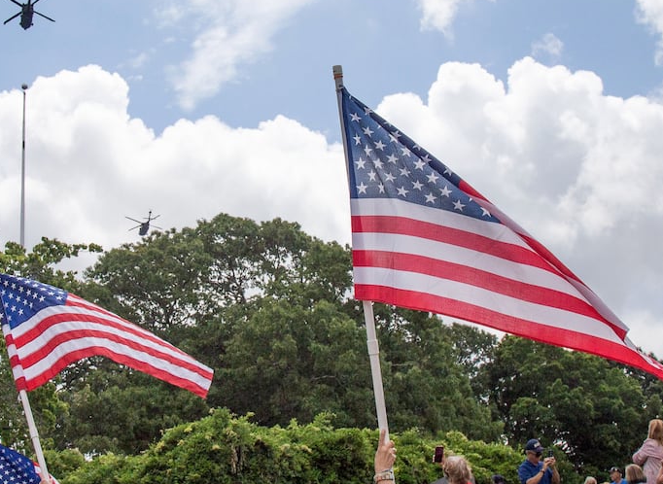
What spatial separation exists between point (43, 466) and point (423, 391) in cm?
2971

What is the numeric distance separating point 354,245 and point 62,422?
30889mm

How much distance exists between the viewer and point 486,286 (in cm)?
750

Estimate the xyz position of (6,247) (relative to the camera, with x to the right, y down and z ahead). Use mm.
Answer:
(-9033, 133, 26836)

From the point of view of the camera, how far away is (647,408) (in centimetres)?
4730

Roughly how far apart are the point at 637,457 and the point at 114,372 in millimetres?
29130

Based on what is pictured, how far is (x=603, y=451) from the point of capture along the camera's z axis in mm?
45996

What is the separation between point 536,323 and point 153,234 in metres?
38.5

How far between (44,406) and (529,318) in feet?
66.5

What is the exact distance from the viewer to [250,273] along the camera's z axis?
44.8m

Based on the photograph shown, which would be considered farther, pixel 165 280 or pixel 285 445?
pixel 165 280

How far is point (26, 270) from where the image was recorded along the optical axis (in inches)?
1018

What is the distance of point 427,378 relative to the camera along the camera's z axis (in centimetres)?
3763

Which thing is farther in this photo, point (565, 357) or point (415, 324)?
point (565, 357)

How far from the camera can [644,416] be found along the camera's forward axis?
4632cm

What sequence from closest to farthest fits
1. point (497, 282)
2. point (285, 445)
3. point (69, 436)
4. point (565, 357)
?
point (497, 282) < point (285, 445) < point (69, 436) < point (565, 357)

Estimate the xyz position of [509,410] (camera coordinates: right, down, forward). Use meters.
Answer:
(9.02, 8.48, 48.85)

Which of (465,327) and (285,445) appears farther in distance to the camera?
(465,327)

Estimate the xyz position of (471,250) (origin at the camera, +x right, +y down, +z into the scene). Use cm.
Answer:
(112, 6, 765)

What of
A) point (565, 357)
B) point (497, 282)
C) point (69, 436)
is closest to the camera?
point (497, 282)

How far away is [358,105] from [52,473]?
24.8m

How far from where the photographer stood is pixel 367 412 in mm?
36843

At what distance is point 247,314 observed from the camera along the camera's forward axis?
4140 cm
